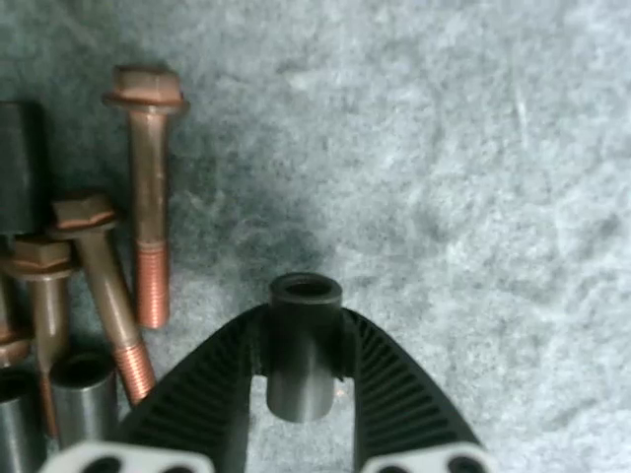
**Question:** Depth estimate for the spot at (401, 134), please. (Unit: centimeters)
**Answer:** 12 cm.

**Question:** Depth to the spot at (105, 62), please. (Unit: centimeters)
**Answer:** 12 cm.

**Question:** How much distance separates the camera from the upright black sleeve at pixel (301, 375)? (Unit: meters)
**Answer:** 0.11 m.

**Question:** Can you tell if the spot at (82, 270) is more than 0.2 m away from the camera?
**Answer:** No.

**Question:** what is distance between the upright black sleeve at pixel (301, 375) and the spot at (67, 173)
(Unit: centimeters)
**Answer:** 9 cm.

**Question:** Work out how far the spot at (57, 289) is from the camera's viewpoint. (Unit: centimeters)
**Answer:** 13 cm.

